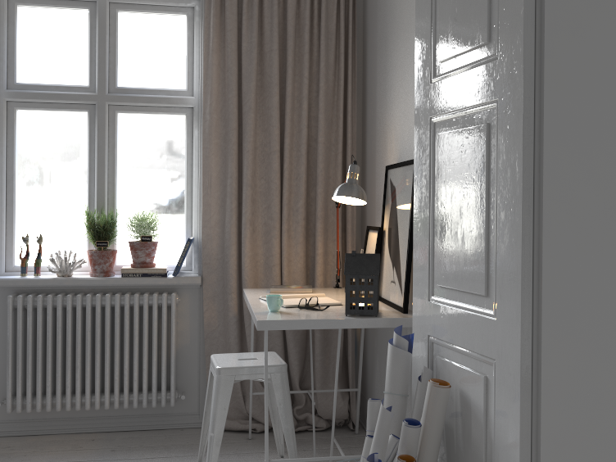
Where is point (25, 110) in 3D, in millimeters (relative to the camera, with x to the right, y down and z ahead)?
(-1518, -648, 3984)

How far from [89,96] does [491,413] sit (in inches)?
113

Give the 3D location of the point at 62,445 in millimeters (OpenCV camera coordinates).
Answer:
(-1219, 1066, 3717)

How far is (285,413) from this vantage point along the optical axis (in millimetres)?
3079

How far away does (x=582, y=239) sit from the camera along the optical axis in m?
1.88

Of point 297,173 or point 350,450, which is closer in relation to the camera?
point 350,450

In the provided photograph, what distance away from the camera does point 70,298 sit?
3796mm

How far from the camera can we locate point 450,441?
2246 millimetres

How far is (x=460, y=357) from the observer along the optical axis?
2192 mm

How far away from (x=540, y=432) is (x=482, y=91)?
94 centimetres

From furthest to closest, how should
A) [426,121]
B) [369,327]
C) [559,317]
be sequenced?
[369,327] → [426,121] → [559,317]

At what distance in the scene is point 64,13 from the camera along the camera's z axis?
399cm

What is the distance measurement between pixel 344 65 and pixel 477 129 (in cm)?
207

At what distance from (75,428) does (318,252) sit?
157 centimetres

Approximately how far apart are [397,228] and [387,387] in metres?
0.88

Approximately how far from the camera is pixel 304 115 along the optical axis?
12.9 feet

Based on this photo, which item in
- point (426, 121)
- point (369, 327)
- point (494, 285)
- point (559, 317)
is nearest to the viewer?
point (559, 317)

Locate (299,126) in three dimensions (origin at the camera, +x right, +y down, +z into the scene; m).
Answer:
(-0.05, -0.57, 3.96)

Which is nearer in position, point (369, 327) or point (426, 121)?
point (426, 121)

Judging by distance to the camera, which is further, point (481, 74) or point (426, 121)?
point (426, 121)

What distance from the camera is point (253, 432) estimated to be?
12.8 feet

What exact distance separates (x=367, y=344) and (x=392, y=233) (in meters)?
1.01

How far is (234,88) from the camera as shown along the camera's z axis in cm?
387
